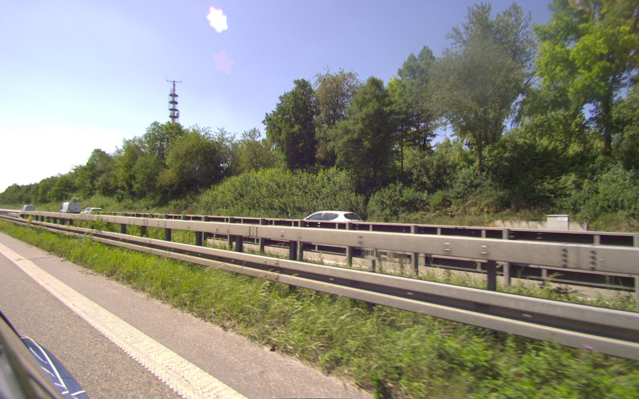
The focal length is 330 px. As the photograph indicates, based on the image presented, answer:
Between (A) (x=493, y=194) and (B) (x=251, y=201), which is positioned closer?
(A) (x=493, y=194)

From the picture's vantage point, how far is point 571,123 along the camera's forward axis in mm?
41847

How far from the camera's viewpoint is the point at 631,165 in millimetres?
21092

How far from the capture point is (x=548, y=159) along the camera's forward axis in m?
24.7

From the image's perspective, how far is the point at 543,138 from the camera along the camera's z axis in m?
50.1

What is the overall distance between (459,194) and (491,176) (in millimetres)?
2848

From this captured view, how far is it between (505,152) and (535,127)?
29529 millimetres

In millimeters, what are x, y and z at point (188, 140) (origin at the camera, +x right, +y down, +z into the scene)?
(-22128, -9863, 58255)

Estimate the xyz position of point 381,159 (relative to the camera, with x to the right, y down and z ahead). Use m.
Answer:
(6.49, -3.66, 32.21)

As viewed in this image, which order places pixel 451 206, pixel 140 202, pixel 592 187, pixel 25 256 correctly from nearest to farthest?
pixel 25 256
pixel 592 187
pixel 451 206
pixel 140 202

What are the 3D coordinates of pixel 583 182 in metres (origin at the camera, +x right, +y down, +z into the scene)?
(17.50, -1.01, 21.62)

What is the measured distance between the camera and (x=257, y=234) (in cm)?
2102

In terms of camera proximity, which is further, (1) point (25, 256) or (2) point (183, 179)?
(2) point (183, 179)

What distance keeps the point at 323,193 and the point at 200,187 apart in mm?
37611

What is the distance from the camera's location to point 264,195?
3940 cm

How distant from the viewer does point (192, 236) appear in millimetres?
8609

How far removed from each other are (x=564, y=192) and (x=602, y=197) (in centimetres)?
195

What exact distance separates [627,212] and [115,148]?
83.5 meters

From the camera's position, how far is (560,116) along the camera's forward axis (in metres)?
41.5

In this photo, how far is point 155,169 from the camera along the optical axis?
207 feet

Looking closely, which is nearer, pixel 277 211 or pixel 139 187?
pixel 277 211

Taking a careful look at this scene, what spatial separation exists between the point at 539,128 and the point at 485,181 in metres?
31.7

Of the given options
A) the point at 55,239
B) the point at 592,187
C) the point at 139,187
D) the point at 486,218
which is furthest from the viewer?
the point at 139,187
